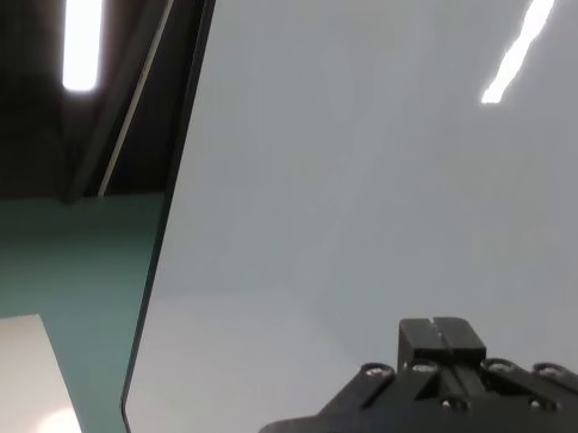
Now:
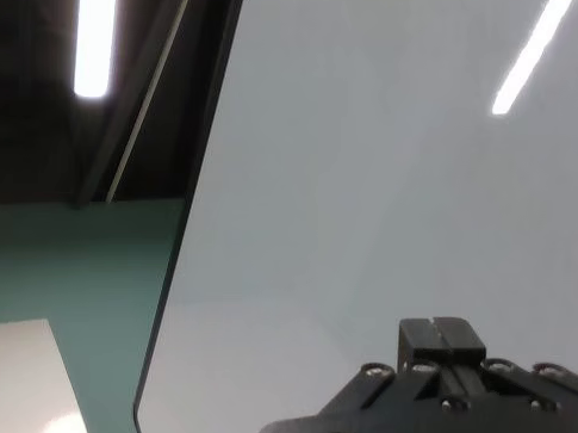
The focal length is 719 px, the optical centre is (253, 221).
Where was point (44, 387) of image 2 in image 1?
[36, 382]
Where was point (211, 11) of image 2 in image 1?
[201, 3]
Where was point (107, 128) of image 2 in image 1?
[98, 122]
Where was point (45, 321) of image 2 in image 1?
[37, 316]
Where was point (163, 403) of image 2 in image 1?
[150, 396]
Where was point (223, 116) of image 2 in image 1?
[202, 103]
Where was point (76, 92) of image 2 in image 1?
[65, 85]
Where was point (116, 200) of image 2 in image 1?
[108, 195]
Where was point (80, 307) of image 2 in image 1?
[72, 302]
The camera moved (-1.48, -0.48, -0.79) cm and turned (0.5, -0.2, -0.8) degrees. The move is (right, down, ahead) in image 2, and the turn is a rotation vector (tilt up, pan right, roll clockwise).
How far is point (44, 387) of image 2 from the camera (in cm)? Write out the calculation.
Match in image 1: (36, 382)
Lens distortion: small
With the camera's turn undone = (36, 382) rotated by (-0.5, 0.2, 0.8) degrees = (36, 385)
Parallax in x = 36 - 44 = -8 px, too small to triangulate
Estimated depth: about 168.1 cm
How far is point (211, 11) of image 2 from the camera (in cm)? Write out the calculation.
Match in image 1: (201, 3)
Lens distortion: small
With the camera's turn undone = (201, 3) rotated by (-0.5, 0.2, 0.8) degrees = (207, 9)
Parallax in x = 207 - 211 = -4 px, too small to triangulate
Estimated depth: about 255.9 cm
